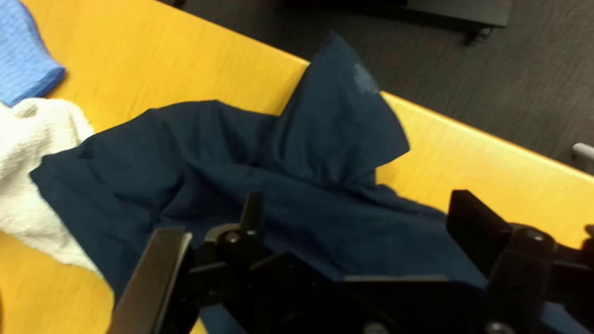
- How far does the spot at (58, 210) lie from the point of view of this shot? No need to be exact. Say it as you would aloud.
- Thirty centimetres.
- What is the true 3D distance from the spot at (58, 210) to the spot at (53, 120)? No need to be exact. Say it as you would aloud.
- Nine centimetres.
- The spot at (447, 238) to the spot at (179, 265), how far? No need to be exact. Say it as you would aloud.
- Twenty-five centimetres.
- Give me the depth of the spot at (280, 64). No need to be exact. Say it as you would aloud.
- Thirty-two centimetres.
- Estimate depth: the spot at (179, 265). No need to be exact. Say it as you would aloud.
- Ten centimetres.
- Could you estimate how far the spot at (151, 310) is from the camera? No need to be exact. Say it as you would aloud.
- Eight centimetres.
